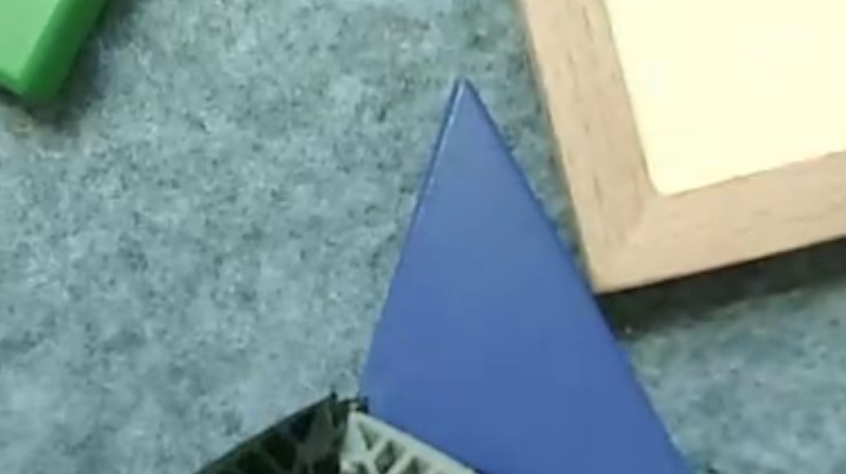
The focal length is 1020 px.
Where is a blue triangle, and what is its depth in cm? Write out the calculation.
Position in the image: (497, 364)
Opposite edges: (399, 425), (599, 313)
Apparent size = sqrt((599 - 399)**2 + (425 - 313)**2) = 229 px
Real size ~ 2.8 cm
Distance from the camera = focal length * real size / apparent size = 1020 * 2.8 / 229 = 12.5 cm
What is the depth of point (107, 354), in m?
0.141
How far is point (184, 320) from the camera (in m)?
0.139
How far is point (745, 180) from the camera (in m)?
0.124
